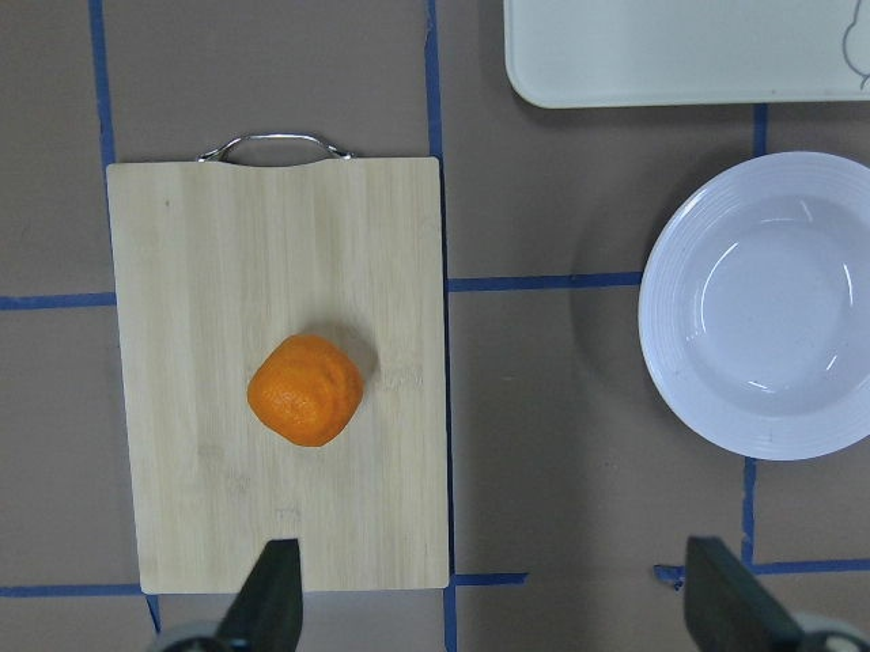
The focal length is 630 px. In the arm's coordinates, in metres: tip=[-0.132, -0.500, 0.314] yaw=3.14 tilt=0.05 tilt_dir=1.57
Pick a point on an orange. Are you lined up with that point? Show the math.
Orange: at (306, 387)
Where the gripper would land: (455, 341)
Error right in the image ~ -0.098 m
Error up in the image ~ -0.017 m
Image right, in the arm's axes = (cos(yaw), sin(yaw)) = (cos(3.14), sin(3.14)) = (-1.000, 0.002)
Image up, in the arm's axes = (-sin(yaw), cos(yaw)) = (-0.002, -1.000)
Move = error right * image right + error up * image up = -0.098 * (-1.000, 0.002) + (-0.017) * (-0.002, -1.000) = (0.098, 0.017) m
New position = tip + move = (-0.132, -0.500) + (0.098, 0.017) = (-0.034, -0.483) m
Length of the move = sqrt(0.098**2 + 0.017**2) = 0.099 m
Lined up (within 0.02 m)? 0.099 >= 0.02, so no
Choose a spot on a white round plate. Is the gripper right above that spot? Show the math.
White round plate: at (753, 313)
Where the gripper would land: (455, 341)
Error right in the image ~ 0.221 m
Error up in the image ~ 0.019 m
Image right, in the arm's axes = (cos(yaw), sin(yaw)) = (cos(3.14), sin(3.14)) = (-1.000, 0.002)
Image up, in the arm's axes = (-sin(yaw), cos(yaw)) = (-0.002, -1.000)
Move = error right * image right + error up * image up = 0.221 * (-1.000, 0.002) + 0.019 * (-0.002, -1.000) = (-0.221, -0.019) m
New position = tip + move = (-0.132, -0.500) + (-0.221, -0.019) = (-0.353, -0.519) m
Length of the move = sqrt((-0.221)**2 + (-0.019)**2) = 0.222 m
Lined up (within 0.02 m)? 0.222 >= 0.02, so no
